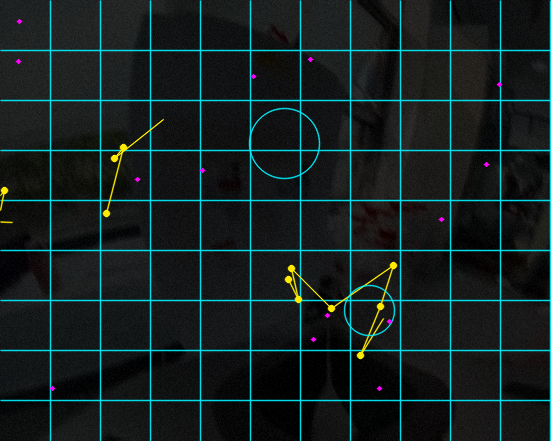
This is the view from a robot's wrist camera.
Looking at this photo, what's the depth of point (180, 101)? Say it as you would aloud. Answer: seventeen centimetres
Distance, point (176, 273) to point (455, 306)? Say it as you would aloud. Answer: one hundred forty-four centimetres
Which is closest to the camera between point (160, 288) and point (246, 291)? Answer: point (160, 288)
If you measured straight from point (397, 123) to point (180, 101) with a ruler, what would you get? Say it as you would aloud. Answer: one hundred fifty-two centimetres
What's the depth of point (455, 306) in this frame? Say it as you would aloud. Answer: eighty-two centimetres
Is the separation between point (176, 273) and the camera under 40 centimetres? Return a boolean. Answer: true
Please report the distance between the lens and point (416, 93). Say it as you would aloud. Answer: one hundred centimetres
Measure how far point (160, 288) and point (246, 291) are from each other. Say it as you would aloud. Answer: fifteen centimetres
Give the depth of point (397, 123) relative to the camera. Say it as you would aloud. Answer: one hundred seventeen centimetres
